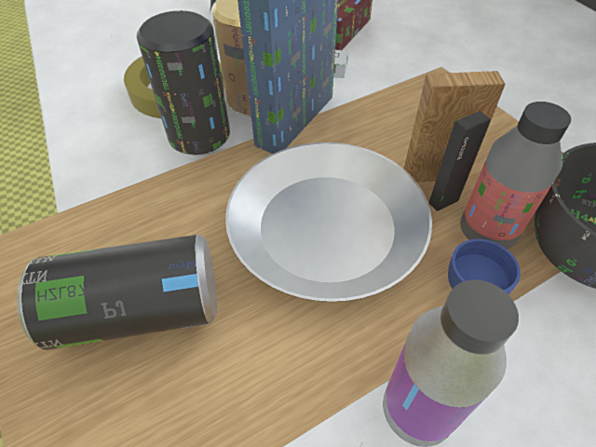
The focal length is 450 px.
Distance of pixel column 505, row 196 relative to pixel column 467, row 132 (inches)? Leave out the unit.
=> 2
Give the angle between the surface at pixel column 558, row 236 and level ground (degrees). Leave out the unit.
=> 84
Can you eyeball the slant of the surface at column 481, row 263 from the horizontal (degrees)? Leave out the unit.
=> 0
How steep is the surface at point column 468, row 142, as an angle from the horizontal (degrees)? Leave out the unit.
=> 90
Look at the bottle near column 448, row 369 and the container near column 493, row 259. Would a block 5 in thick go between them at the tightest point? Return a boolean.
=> False
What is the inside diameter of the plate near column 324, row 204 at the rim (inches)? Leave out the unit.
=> 7
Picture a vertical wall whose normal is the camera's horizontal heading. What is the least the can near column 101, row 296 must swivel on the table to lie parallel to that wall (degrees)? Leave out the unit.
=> 10
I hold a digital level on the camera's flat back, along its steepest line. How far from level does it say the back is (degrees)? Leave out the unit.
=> 39
